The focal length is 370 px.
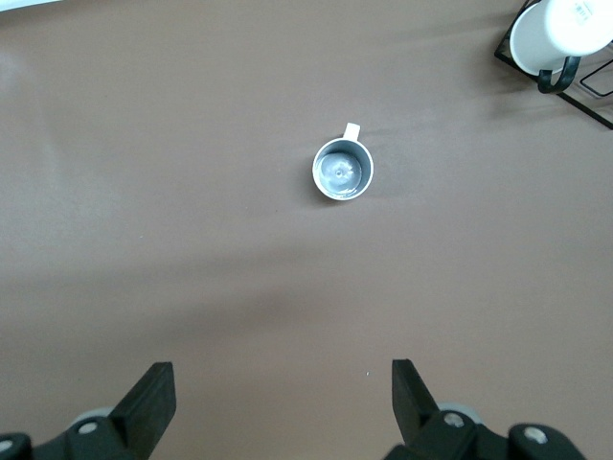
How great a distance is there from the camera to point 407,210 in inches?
23.56

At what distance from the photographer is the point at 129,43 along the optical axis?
589 millimetres

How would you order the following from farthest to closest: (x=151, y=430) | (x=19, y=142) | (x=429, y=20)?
(x=19, y=142)
(x=429, y=20)
(x=151, y=430)

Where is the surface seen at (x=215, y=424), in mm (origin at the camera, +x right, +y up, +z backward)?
(-162, -336, -642)

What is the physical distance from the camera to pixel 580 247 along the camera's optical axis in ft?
1.948

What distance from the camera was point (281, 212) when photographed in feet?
1.987

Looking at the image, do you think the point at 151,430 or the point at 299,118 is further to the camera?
the point at 299,118

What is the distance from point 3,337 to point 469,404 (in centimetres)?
81.3

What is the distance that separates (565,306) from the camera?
0.603 metres

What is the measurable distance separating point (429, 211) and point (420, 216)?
0.056ft

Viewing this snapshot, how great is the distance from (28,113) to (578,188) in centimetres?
90.0

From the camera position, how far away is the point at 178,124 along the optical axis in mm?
598

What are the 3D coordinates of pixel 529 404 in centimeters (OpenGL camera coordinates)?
(37.2, -29.3, -62.0)

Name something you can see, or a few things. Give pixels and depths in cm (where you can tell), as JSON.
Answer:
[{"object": "white cup", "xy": [565, 28], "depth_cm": 43.7}, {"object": "black wire rack", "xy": [594, 92]}]

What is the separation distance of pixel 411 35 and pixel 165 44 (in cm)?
38.9

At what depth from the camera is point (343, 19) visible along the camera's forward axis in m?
0.574

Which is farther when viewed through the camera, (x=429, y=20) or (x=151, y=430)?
(x=429, y=20)

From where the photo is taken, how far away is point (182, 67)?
0.589 metres
